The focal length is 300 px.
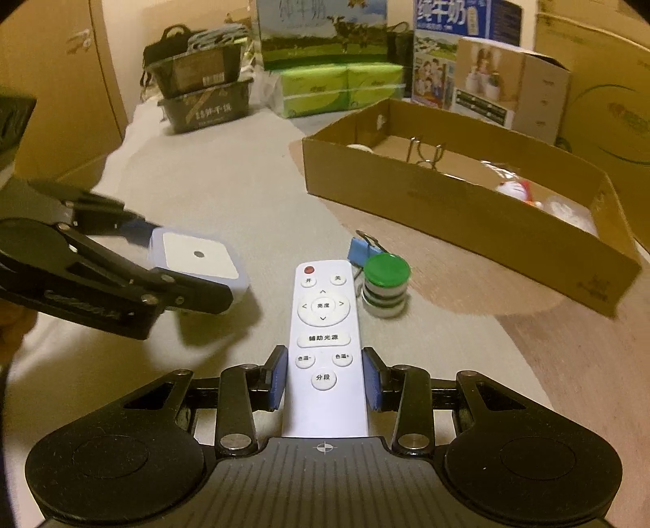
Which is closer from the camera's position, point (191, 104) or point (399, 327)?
point (399, 327)

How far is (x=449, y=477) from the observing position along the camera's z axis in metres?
0.045

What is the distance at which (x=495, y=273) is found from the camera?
0.757 ft

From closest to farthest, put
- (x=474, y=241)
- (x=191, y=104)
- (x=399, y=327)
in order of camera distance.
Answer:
(x=399, y=327)
(x=474, y=241)
(x=191, y=104)

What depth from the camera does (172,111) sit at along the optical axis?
49.2 cm

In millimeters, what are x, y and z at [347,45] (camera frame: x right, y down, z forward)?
(46, -488, 490)

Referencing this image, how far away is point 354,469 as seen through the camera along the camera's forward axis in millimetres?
51

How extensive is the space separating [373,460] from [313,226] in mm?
245

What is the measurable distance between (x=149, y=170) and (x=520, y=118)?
56.0 centimetres

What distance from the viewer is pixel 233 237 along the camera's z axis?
277 mm

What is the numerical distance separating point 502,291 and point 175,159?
1.621 feet

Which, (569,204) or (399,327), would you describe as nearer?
(399,327)

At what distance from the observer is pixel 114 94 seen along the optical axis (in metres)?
1.125

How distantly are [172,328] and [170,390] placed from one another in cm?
14.8

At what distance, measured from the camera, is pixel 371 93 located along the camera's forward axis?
529 mm

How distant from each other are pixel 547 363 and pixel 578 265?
8.7cm

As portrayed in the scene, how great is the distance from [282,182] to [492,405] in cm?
32.4

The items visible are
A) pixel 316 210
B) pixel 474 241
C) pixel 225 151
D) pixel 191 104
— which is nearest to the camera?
pixel 474 241

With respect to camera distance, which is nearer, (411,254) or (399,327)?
(399,327)

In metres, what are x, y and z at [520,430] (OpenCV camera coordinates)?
(0.046, 0.035, 0.054)

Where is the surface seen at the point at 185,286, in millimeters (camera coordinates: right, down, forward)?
(-71, 2, 143)

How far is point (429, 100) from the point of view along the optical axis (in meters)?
0.546

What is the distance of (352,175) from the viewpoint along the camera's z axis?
0.270 meters
